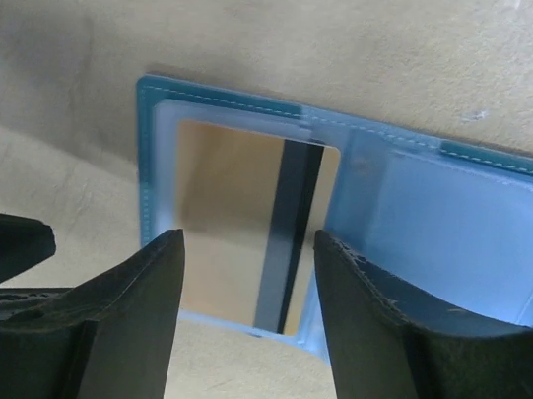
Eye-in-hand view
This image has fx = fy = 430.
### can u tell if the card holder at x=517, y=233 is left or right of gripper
right

